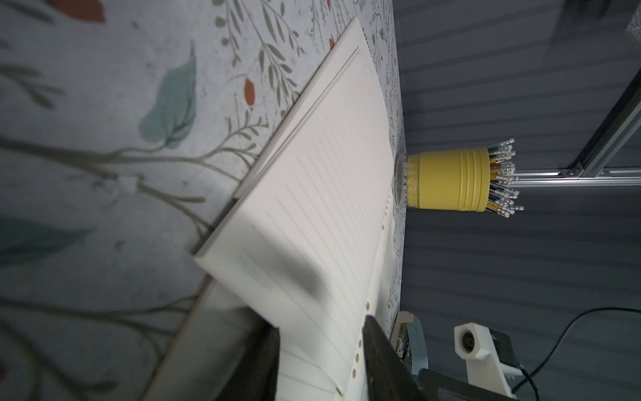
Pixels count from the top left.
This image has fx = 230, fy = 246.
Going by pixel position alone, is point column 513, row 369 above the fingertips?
no
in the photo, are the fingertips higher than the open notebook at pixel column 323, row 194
no
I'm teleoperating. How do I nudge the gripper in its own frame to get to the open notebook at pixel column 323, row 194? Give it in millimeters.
1 mm right, 36 mm up and 46 mm forward
